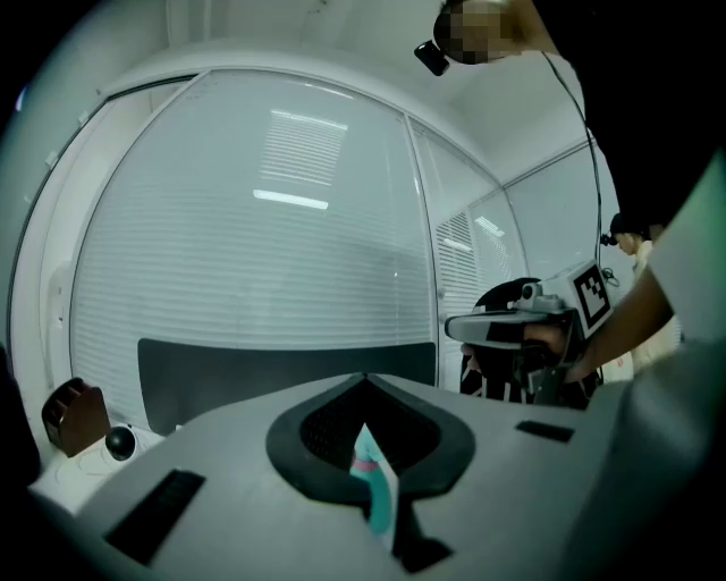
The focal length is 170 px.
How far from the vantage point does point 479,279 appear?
2.637 feet

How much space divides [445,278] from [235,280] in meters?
0.71

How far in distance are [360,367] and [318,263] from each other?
0.29 metres

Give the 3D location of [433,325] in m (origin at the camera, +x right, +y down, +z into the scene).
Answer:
(0.256, 0.128, 0.594)

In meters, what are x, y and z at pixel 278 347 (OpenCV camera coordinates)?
(-0.207, 0.140, 0.378)

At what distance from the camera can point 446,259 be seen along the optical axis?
2.259ft

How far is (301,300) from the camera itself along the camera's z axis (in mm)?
419

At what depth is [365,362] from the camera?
42.2 cm

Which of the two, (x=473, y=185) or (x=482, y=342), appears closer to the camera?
(x=482, y=342)

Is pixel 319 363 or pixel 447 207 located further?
pixel 447 207

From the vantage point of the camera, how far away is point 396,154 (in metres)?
0.69

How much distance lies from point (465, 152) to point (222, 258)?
1758 mm

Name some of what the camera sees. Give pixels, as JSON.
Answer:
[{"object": "spray bottle", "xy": [377, 490]}]

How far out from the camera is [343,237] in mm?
498

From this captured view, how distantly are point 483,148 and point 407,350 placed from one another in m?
2.17

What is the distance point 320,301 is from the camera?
44.1 cm

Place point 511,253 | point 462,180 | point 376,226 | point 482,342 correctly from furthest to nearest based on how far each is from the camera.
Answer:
1. point 511,253
2. point 462,180
3. point 376,226
4. point 482,342

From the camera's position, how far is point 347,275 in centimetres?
48.7
